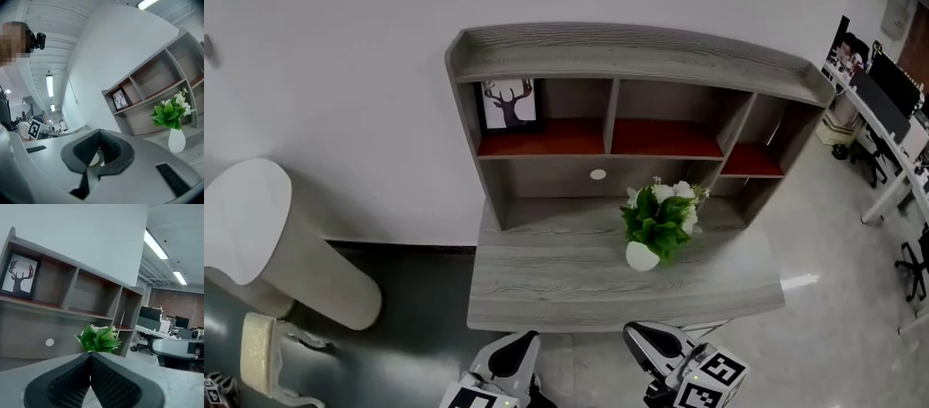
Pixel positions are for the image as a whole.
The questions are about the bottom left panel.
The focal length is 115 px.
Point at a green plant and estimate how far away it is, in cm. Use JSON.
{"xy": [98, 337], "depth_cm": 42.3}
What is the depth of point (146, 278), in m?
4.386
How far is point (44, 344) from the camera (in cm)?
60.6
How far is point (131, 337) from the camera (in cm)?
82.9
